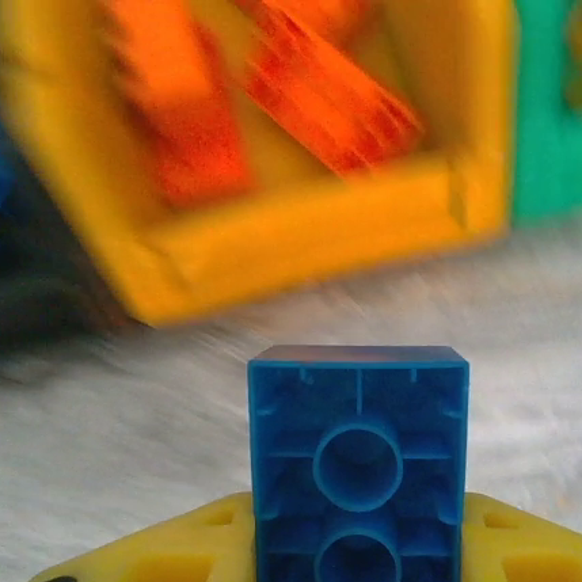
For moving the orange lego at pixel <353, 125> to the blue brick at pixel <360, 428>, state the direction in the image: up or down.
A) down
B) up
A
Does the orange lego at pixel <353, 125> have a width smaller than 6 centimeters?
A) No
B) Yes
B
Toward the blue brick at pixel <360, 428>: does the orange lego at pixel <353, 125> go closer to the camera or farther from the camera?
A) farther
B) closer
B
